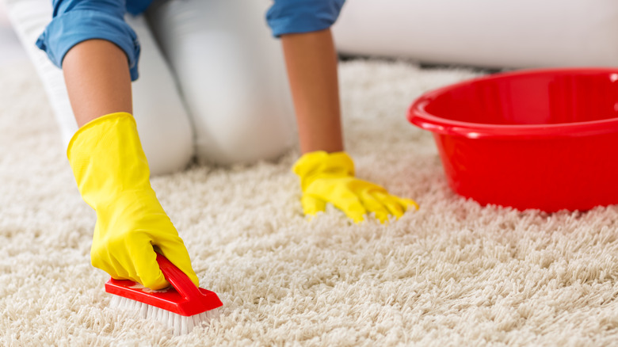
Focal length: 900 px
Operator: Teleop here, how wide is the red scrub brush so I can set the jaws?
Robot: 70 millimetres.
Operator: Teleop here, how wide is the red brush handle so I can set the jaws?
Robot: 20 millimetres.
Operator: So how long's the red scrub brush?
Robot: 136 millimetres.
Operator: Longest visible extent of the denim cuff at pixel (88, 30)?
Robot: 128 millimetres.
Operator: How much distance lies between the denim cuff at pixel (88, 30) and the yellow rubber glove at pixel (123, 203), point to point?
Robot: 251 millimetres.
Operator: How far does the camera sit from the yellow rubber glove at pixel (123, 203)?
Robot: 1076 millimetres.
